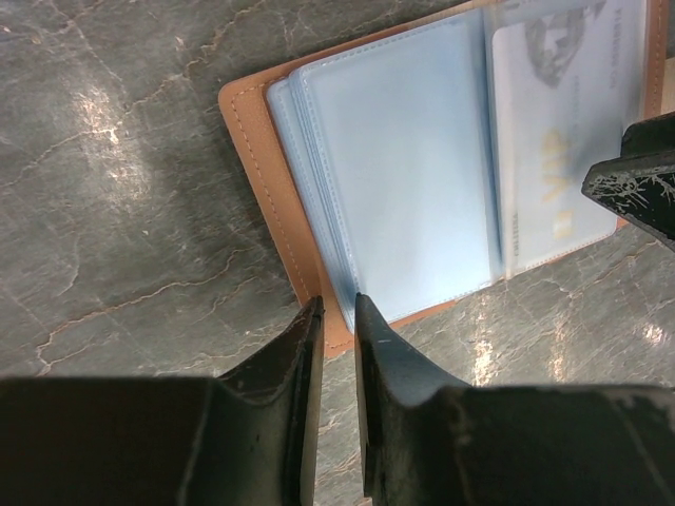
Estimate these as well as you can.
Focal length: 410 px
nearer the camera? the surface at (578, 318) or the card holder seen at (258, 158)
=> the card holder seen at (258, 158)
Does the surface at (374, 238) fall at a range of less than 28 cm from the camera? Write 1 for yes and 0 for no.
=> 1
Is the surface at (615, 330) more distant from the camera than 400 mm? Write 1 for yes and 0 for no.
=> 0
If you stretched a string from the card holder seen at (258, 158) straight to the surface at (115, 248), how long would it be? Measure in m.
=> approximately 0.052 m
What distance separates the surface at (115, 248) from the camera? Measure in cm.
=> approximately 12.4 cm
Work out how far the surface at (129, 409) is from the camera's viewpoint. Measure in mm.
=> approximately 32 mm
